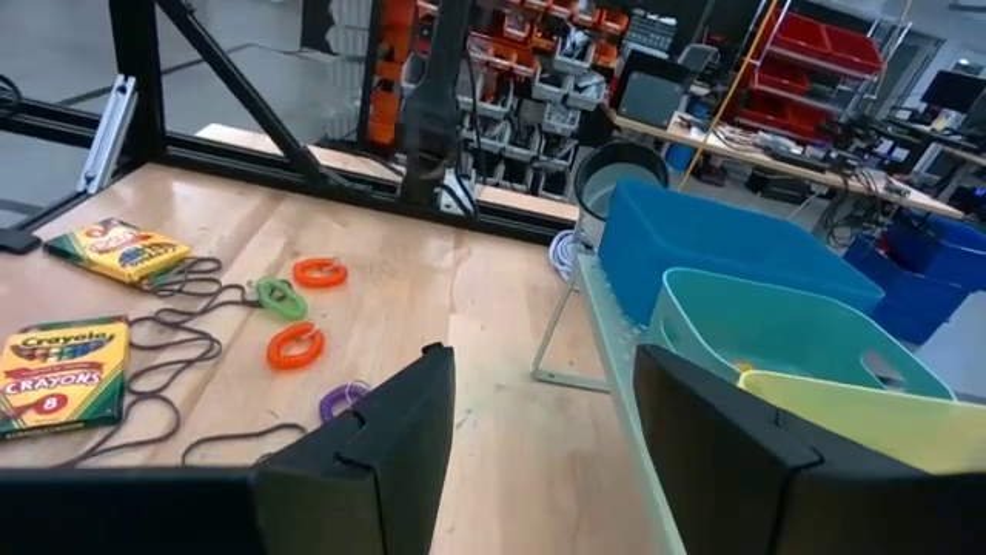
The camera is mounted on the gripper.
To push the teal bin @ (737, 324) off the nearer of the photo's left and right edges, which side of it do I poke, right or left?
Left
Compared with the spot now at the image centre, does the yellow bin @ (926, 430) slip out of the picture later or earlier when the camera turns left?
Earlier
